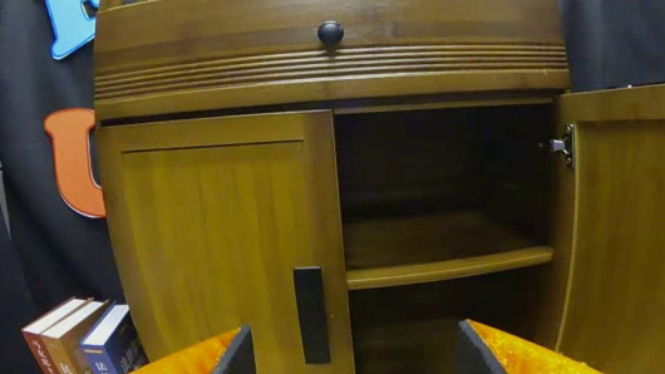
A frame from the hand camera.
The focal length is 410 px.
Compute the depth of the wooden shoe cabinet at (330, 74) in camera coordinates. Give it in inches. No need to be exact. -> around 16 inches
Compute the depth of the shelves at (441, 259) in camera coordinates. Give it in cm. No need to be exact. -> around 47 centimeters
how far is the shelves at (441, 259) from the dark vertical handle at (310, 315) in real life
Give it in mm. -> around 174 millimeters
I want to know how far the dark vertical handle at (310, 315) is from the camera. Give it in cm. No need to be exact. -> around 44 centimeters
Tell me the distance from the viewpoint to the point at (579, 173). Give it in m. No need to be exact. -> around 0.39 meters
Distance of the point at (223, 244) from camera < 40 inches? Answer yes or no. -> yes
